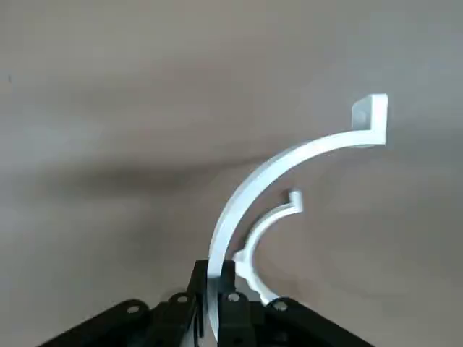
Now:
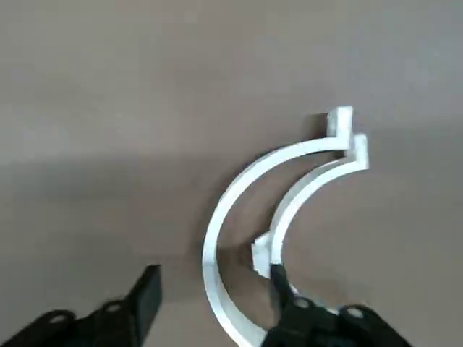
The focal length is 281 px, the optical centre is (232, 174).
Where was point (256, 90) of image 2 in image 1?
[241, 158]
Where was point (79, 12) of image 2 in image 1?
[133, 112]
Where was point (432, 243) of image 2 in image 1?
[363, 259]
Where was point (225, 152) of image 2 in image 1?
[221, 197]
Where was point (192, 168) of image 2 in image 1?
[200, 207]
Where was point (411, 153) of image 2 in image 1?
[345, 199]
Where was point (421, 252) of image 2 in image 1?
[356, 266]
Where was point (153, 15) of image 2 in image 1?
[176, 113]
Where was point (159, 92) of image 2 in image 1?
[180, 160]
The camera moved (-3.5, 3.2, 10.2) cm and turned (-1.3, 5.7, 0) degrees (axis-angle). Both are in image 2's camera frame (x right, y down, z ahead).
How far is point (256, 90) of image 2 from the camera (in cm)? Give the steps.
Same point in image 1: (241, 158)
Lens distortion: small
Without the rotation = (241, 158) rotated by (1.3, -5.7, 0) degrees = (213, 152)
Shift in y = 152 − 90 = 62 px
Pixels from centre = 152 − 174 = -22 px
Depth = (focal length × move down − pixels from centre × move ahead) / shift = (281 × 3.2 − (-22) × 10.2) / 62 = (899.2 − (-224.4)) / 62 = 1123.6 / 62 = 18.1 cm
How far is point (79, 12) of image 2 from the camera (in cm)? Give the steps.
Same point in image 1: (133, 112)
Lens distortion: small
Without the rotation = (133, 112) rotated by (1.3, -5.7, 0) degrees = (100, 103)
Shift in y = 103 − 12 = 91 px
Pixels from centre = 103 − 174 = -71 px
Depth = (focal length × move down − pixels from centre × move ahead) / shift = (281 × 3.2 − (-71) × 10.2) / 91 = (899.2 − (-724.2)) / 91 = 1623.4 / 91 = 17.8 cm
